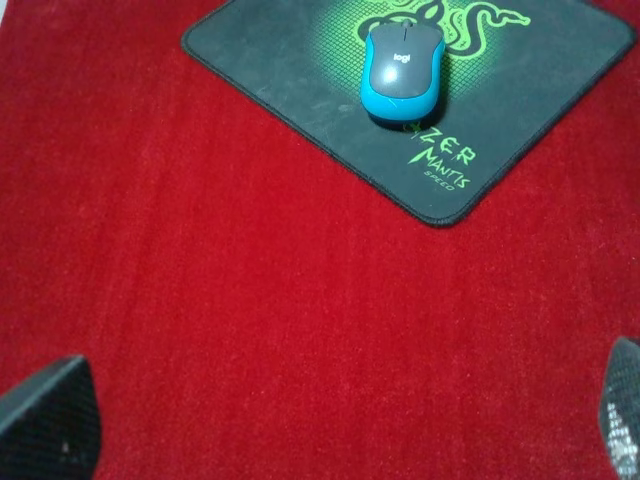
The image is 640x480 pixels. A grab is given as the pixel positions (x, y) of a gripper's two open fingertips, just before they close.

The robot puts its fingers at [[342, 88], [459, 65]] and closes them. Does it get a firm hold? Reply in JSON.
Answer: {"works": true}

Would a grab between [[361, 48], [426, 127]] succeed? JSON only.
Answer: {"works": true}

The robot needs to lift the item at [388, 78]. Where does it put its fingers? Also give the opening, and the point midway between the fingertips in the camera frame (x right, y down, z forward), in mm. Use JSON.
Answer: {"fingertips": [[348, 80], [453, 90]], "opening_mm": 77, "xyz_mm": [54, -116, 446]}

